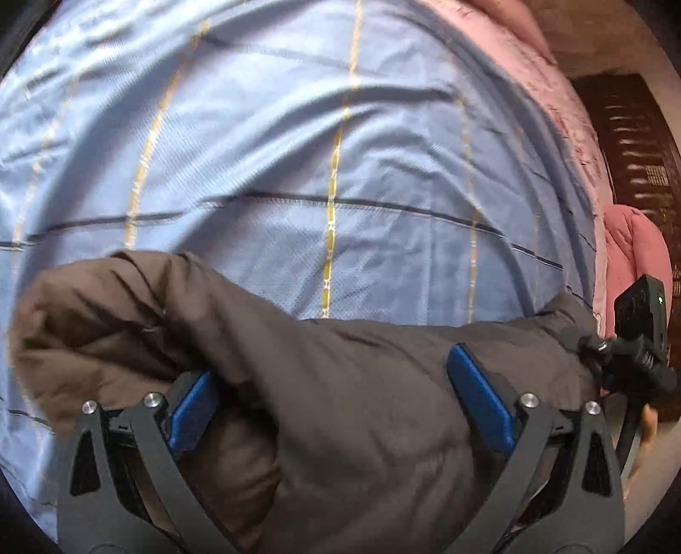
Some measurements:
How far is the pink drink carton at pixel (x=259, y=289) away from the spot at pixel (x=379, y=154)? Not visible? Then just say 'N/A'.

N/A

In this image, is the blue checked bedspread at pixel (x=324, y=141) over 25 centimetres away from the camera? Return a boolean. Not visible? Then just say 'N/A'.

False

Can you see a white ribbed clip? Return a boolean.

False

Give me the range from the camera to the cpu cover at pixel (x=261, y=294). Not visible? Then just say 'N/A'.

N/A

